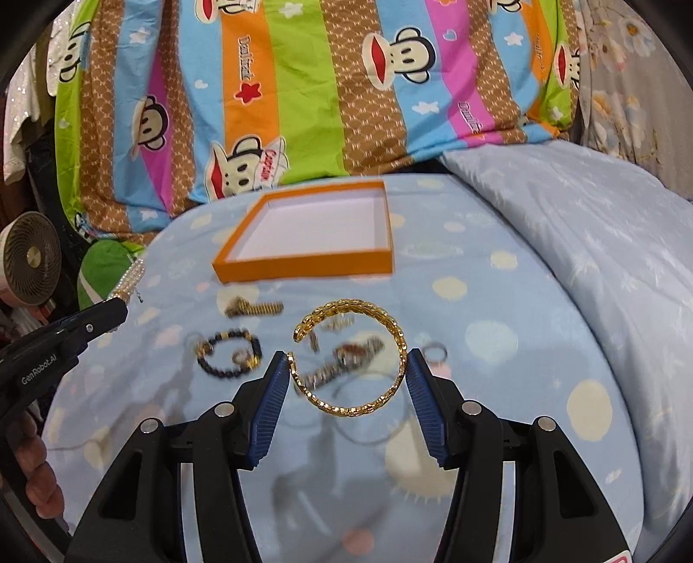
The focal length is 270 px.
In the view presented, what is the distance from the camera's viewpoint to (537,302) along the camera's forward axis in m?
0.220

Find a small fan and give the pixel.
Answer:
(33, 256)

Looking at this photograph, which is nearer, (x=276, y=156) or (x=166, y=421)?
(x=166, y=421)

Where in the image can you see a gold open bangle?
(351, 360)

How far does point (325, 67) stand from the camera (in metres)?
0.493

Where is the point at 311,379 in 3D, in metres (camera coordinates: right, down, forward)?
(-0.028, 0.066, 0.193)

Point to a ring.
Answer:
(434, 352)

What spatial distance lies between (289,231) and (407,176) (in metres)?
0.287

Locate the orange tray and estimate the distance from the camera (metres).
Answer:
[303,264], 0.278 metres

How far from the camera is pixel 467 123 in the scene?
52.0cm

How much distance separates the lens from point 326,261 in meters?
0.273

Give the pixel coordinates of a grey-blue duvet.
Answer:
(585, 225)

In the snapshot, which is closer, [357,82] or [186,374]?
[186,374]

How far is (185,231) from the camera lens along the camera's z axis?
44.8 cm

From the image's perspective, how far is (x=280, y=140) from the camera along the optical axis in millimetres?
536

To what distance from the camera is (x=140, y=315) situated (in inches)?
11.30

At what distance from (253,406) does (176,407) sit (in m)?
0.178

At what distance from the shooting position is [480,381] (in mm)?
177

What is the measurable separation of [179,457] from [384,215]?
1.223 feet

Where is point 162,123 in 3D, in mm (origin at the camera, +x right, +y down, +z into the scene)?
(-558, -504, 540)

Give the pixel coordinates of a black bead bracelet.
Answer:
[228,353]

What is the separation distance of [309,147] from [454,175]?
323mm
